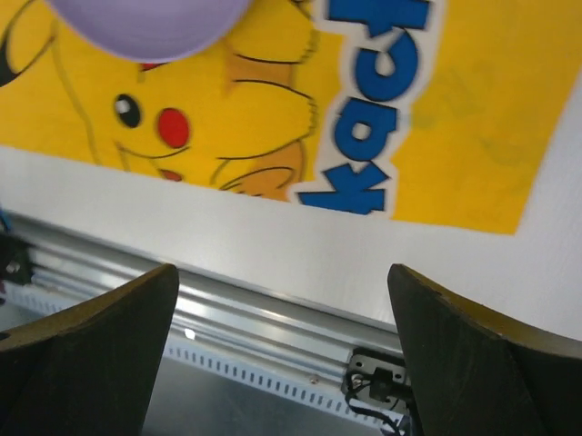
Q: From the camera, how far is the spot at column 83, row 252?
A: Around 41.4 cm.
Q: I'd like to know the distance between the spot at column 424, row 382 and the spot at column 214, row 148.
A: Around 24.8 cm.
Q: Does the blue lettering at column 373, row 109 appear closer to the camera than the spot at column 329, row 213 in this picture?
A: Yep.
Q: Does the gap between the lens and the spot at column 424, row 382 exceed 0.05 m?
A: Yep.
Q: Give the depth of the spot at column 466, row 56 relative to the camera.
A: Around 22.5 cm.
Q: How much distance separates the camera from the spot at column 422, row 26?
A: Around 22.4 cm.
